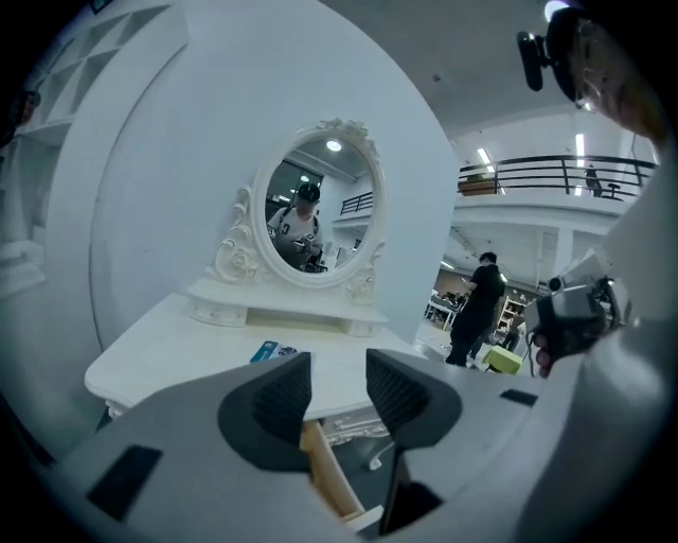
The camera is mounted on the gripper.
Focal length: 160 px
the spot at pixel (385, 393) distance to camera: 75 mm
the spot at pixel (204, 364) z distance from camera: 254 mm
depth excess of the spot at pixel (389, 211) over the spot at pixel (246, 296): 242 mm
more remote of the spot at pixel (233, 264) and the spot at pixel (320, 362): the spot at pixel (233, 264)
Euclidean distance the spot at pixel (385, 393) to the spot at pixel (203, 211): 671 mm
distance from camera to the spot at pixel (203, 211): 441 mm
